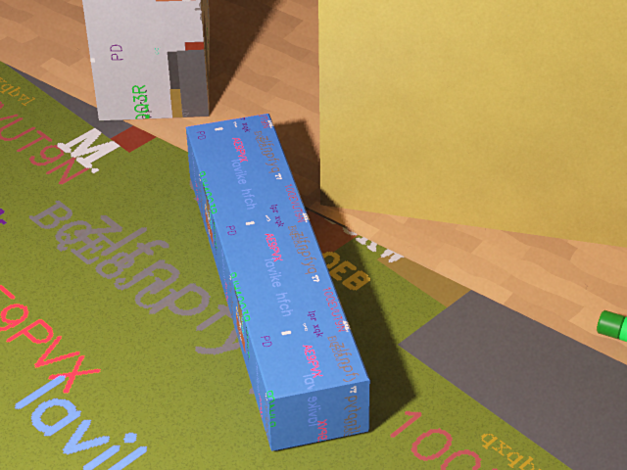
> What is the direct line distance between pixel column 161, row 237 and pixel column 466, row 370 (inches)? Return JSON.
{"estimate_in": 6.8}
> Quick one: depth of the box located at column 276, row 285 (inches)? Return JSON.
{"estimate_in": 26.3}
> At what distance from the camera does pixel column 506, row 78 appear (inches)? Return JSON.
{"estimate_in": 26.9}
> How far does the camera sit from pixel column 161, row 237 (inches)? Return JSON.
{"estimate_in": 29.4}
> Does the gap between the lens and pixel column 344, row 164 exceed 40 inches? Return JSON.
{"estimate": false}
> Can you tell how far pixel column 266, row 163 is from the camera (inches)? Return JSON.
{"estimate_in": 28.8}
